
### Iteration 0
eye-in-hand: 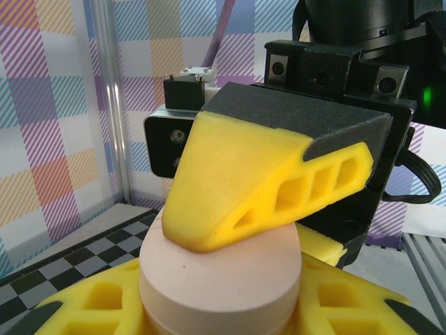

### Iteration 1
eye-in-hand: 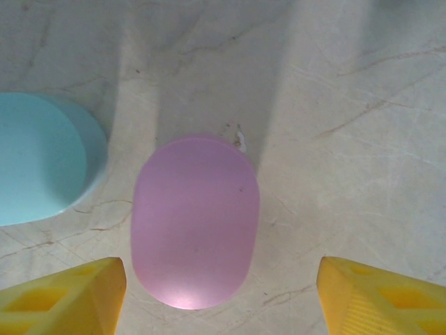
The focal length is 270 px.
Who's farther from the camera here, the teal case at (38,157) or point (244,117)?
Point (244,117).
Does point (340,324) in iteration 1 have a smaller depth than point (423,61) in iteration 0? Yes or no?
Yes.
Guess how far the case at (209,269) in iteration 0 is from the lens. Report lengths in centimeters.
Approximately 5.9 centimetres.
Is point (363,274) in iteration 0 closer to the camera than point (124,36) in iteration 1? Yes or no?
No.
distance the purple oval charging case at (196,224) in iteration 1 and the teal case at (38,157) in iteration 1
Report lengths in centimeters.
Approximately 5.1 centimetres.
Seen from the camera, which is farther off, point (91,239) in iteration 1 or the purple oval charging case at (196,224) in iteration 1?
Point (91,239) in iteration 1.
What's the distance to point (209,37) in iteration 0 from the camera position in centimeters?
Approximately 62.8 centimetres.
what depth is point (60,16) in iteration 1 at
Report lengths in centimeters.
Approximately 9.5 centimetres.
